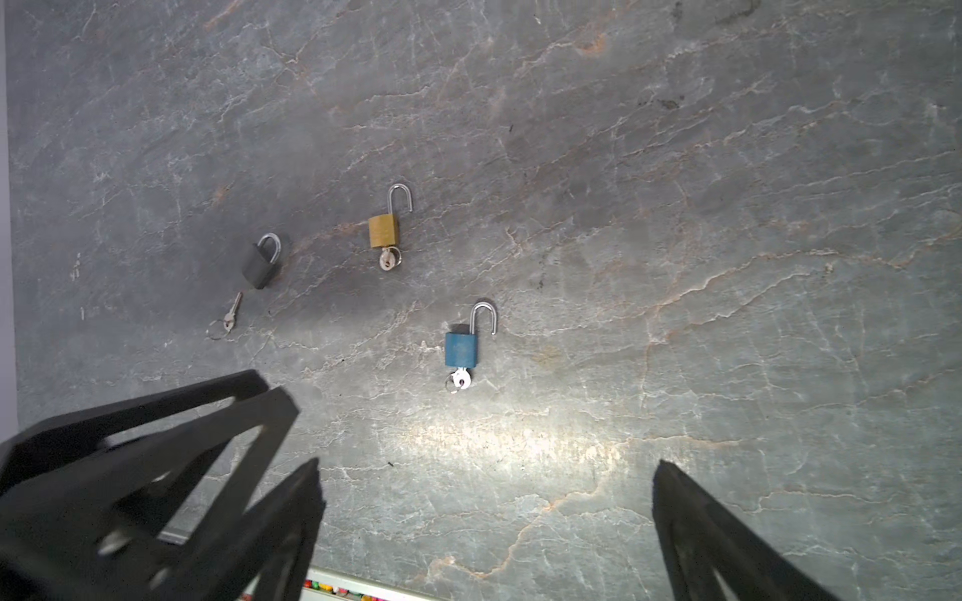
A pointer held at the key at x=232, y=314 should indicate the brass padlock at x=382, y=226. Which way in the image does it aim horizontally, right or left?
right

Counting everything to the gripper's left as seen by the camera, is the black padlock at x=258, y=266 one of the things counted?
yes

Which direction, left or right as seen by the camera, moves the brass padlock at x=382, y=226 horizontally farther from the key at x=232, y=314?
right

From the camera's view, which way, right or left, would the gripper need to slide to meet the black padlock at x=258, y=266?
left

